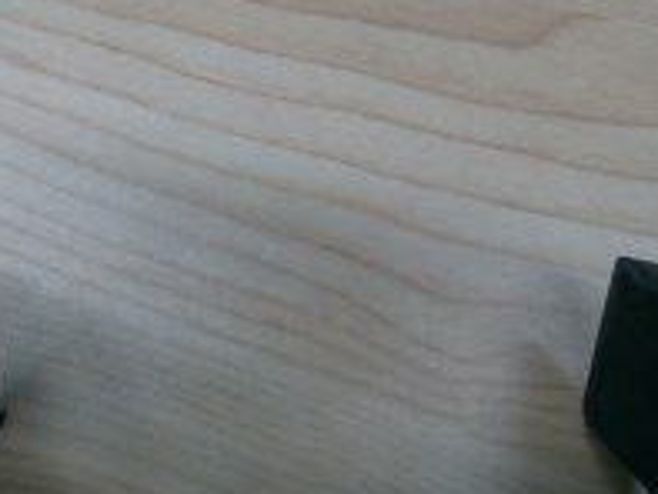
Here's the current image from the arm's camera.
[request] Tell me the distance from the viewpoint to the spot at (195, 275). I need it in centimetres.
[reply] 10.8 centimetres
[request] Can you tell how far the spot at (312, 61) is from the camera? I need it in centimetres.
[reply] 13.1 centimetres
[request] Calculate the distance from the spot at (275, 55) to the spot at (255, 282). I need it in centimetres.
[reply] 4.5 centimetres
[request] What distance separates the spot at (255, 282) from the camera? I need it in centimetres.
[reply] 10.9 centimetres
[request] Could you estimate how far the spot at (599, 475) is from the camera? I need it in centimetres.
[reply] 10.2 centimetres
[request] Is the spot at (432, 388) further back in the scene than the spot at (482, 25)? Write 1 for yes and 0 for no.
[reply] 0
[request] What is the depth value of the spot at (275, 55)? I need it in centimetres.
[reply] 13.1 centimetres
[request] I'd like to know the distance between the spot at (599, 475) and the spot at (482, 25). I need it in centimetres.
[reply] 8.1 centimetres
